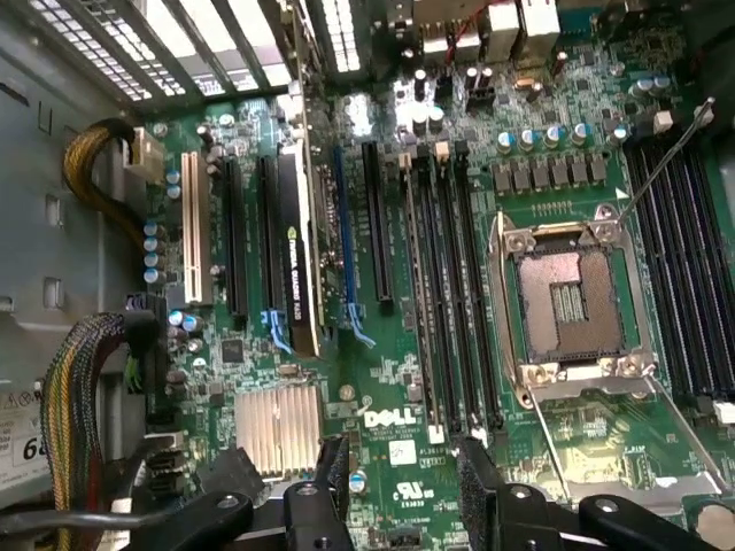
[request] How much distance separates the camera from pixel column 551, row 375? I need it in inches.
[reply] around 8.9 in
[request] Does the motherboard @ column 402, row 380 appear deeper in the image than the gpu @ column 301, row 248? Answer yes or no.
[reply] yes
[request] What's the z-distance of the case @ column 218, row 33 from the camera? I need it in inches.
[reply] around 8.7 in
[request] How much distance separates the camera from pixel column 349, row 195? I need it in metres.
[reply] around 0.257 m
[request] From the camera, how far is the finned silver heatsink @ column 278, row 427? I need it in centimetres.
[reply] around 23.3 cm
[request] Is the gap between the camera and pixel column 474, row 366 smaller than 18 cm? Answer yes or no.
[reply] no
